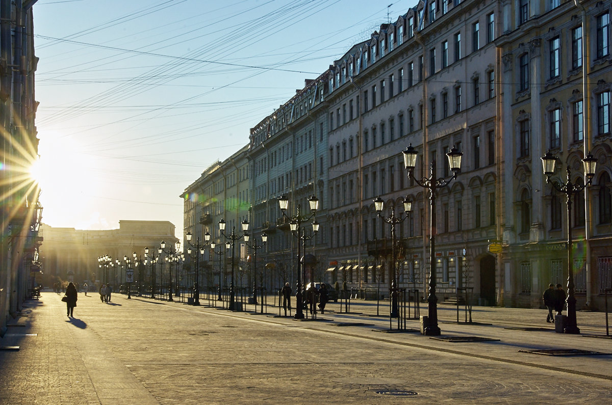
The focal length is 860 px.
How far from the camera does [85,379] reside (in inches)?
556

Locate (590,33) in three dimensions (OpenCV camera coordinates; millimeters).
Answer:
(14306, -8494, 43469)

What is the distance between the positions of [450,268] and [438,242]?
3.03m

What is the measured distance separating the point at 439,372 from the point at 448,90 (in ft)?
152

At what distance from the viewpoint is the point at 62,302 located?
68938 mm

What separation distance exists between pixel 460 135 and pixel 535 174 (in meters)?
10.5

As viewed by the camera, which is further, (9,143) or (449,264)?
(449,264)

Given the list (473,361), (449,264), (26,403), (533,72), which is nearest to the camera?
(26,403)

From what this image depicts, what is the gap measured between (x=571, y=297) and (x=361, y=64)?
5233 cm

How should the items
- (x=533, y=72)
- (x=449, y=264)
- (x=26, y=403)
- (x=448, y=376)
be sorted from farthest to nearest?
(x=449, y=264) > (x=533, y=72) > (x=448, y=376) > (x=26, y=403)

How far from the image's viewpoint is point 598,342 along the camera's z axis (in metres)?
23.3

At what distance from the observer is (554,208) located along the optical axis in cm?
4709

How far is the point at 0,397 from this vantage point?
38.7ft

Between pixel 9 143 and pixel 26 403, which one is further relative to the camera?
pixel 9 143

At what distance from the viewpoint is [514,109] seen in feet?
166

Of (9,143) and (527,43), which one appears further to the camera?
(527,43)

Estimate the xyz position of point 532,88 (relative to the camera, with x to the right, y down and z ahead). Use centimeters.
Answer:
(1273, -643, 4862)

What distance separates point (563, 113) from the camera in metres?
45.8

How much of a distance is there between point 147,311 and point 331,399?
130 ft

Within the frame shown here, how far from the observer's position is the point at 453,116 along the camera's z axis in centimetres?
5888

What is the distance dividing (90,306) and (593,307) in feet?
111

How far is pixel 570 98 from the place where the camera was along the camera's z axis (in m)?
45.2

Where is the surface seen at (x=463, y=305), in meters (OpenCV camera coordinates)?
(10.08, 6.58, 55.19)
